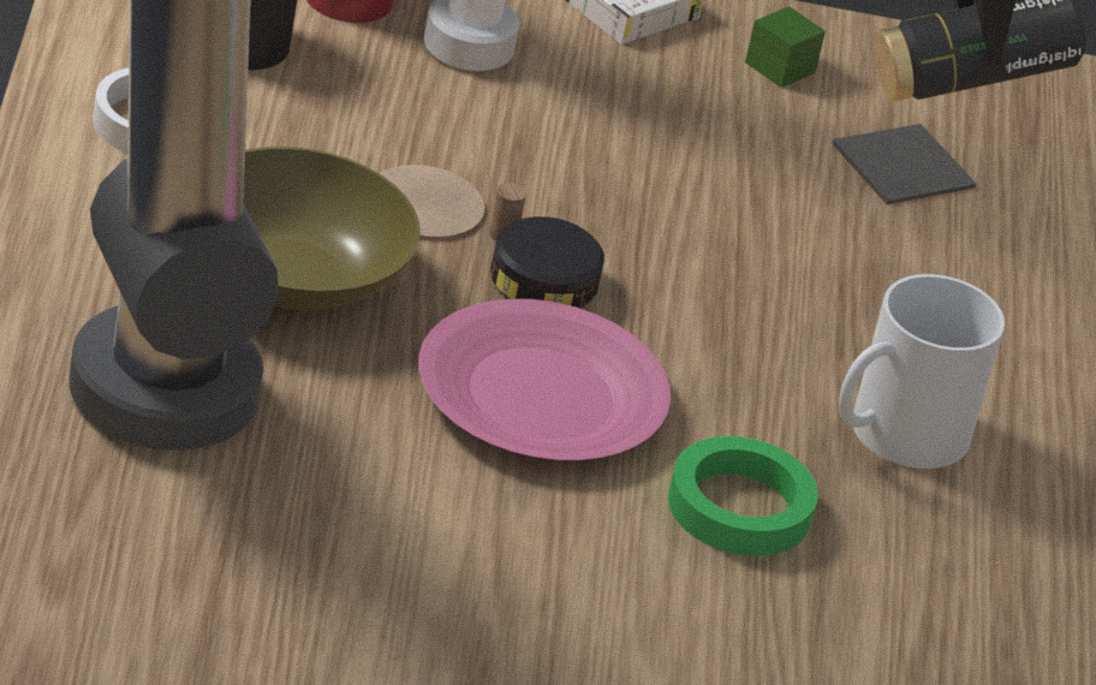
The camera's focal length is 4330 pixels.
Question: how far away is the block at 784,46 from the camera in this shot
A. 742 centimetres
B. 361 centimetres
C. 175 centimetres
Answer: B.

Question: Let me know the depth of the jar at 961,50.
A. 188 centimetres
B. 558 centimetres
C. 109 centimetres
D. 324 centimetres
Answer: D.

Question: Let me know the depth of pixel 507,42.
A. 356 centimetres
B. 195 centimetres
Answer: A.

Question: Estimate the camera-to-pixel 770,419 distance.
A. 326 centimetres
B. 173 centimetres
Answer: A.

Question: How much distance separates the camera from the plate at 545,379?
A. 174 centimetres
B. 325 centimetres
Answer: B.

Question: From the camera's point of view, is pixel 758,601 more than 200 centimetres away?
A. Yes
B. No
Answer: A.

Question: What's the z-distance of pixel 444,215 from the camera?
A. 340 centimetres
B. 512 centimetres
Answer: A.

